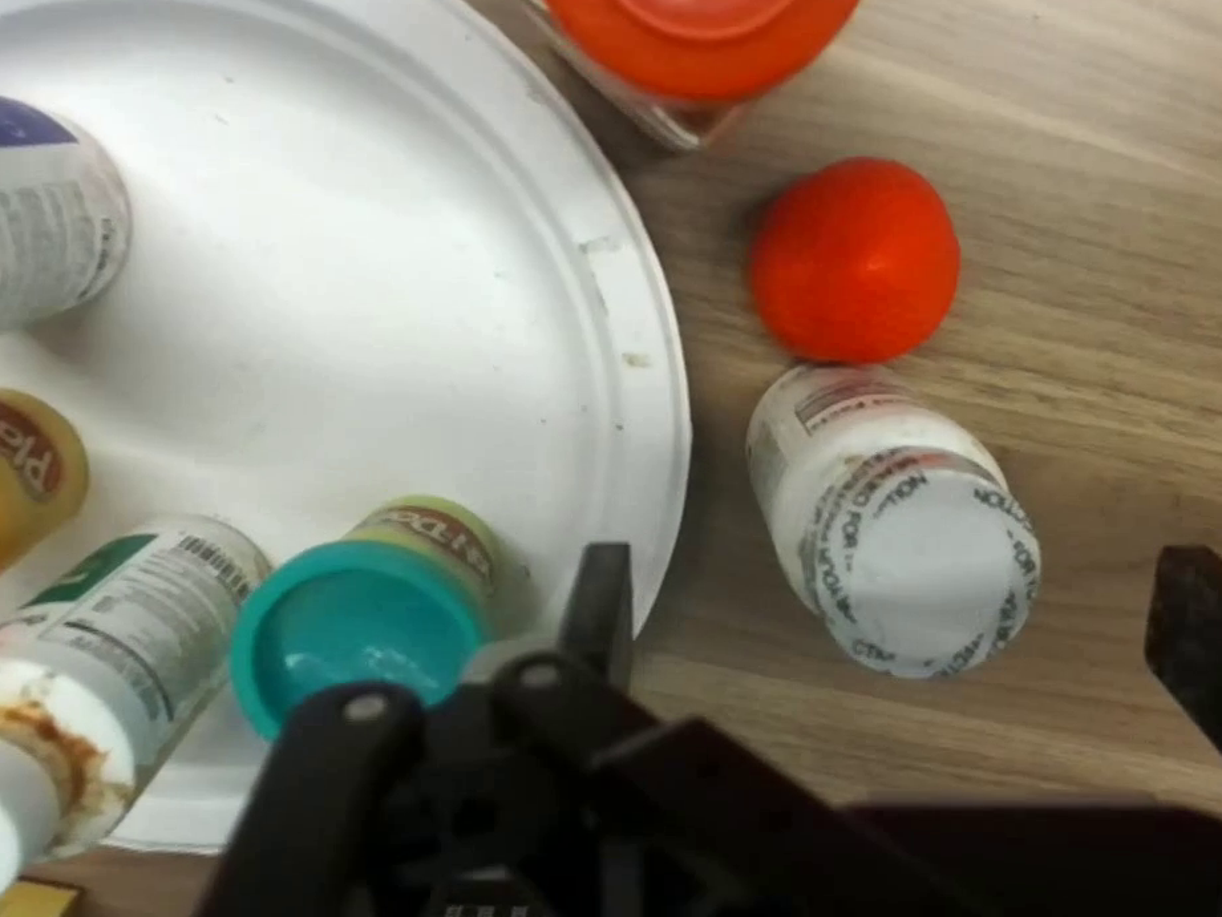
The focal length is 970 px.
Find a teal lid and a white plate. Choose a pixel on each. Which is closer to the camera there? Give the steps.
Teal lid: pixel (361, 615), depth ≈ 19.6 cm
White plate: pixel (379, 330), depth ≈ 23.0 cm
Depths: 19.6 < 23.0
Answer: teal lid
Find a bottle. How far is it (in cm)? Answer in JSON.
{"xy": [43, 726], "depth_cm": 16.9}
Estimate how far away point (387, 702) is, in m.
0.107
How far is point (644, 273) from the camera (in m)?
0.210
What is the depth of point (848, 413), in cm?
19.1
